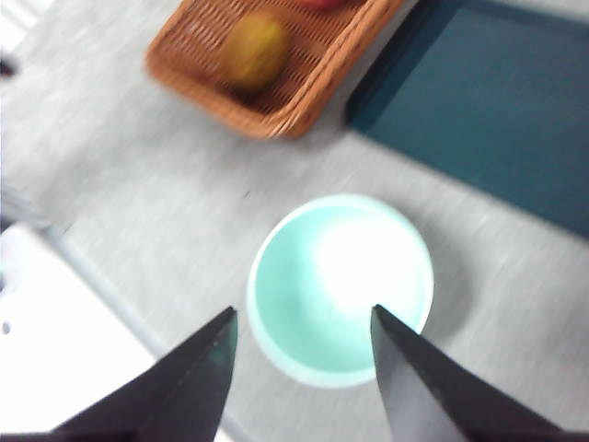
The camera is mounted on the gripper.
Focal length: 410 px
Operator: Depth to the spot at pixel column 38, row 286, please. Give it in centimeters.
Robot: Maybe 42.9 centimeters.
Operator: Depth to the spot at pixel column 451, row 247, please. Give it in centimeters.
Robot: Maybe 30.1 centimeters.
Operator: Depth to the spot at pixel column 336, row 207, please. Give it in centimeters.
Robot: Maybe 28.2 centimeters.
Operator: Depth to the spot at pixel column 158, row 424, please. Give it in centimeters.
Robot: Maybe 7.2 centimeters.
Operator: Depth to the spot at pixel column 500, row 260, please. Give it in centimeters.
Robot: Maybe 28.7 centimeters.
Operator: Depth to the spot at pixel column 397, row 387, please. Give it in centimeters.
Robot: Maybe 9.6 centimeters.
